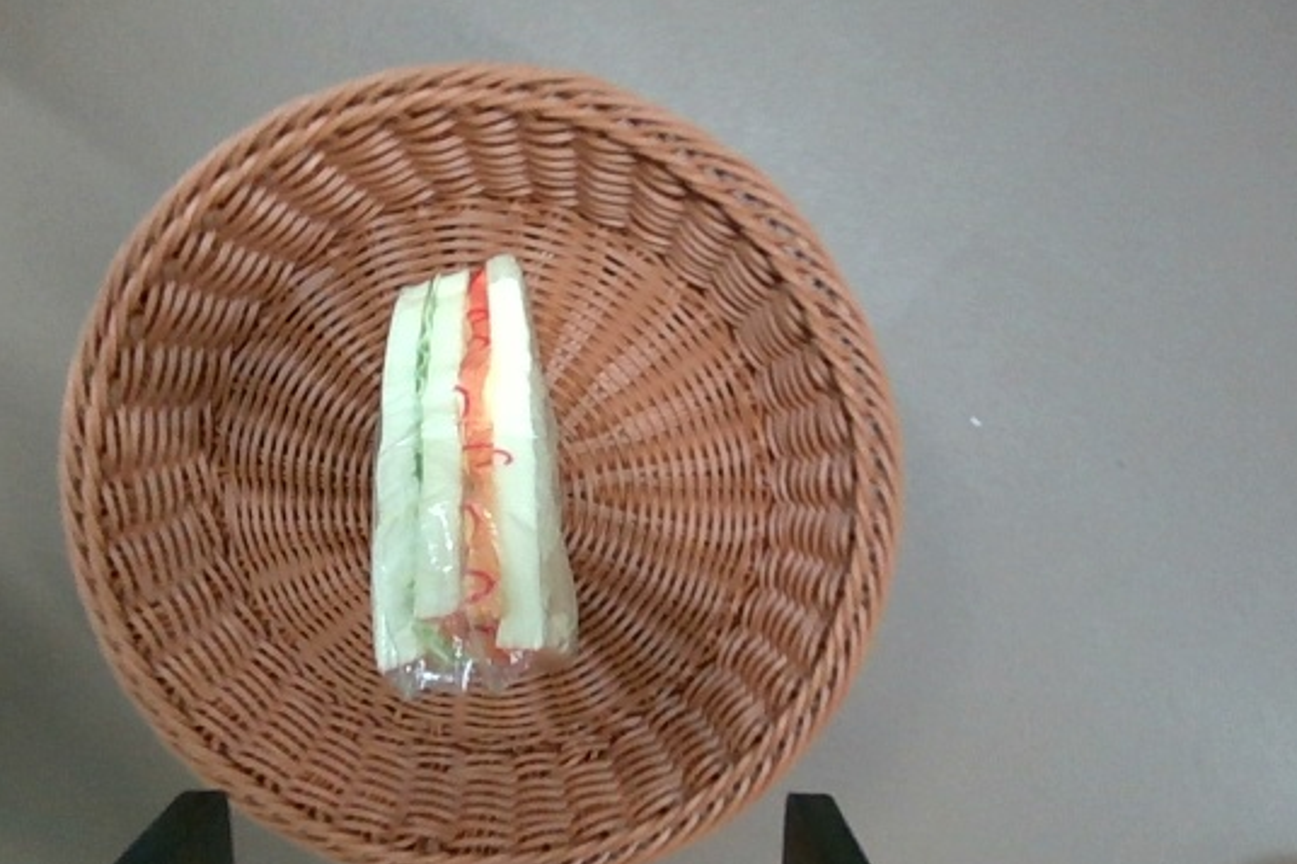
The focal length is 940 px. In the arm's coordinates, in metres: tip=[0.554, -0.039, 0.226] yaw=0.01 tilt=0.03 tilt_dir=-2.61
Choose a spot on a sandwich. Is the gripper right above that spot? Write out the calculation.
Sandwich: pixel (470, 470)
Spot straight below the gripper: (548, 630)
Gap right in the picture ≈ -0.025 m
Gap up in the picture ≈ 0.041 m
Picture right, in the arm's axes = (cos(yaw), sin(yaw)) = (cos(0.01), sin(0.01)) = (1.000, 0.010)
Picture up, in the arm's axes = (-sin(yaw), cos(yaw)) = (-0.010, 1.000)
Move = gap right · picture right + gap up · picture up = -0.025 · (1.000, 0.010) + 0.041 · (-0.010, 1.000) = (-0.025, 0.041) m
Goal = tip + move = (0.554, -0.039) + (-0.025, 0.041) = (0.529, 0.002) m
Length of the move = √((-0.025)² + 0.041²) = 0.048 m
Lined up (within 0.02 m)? 0.048 ≥ 0.02, so no
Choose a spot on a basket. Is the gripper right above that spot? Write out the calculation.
Basket: pixel (773, 398)
Spot straight below the gripper: (548, 630)
Gap right in the picture ≈ 0.079 m
Gap up in the picture ≈ 0.057 m
Picture right, in the arm's axes = (cos(yaw), sin(yaw)) = (cos(0.01), sin(0.01)) = (1.000, 0.010)
Picture up, in the arm's axes = (-sin(yaw), cos(yaw)) = (-0.010, 1.000)
Move = gap right · picture right + gap up · picture up = 0.079 · (1.000, 0.010) + 0.057 · (-0.010, 1.000) = (0.078, 0.058) m
Goal = tip + move = (0.554, -0.039) + (0.078, 0.058) = (0.632, 0.019) m
Length of the move = √(0.078² + 0.058²) = 0.097 m
Lined up (within 0.02 m)? 0.097 ≥ 0.02, so no
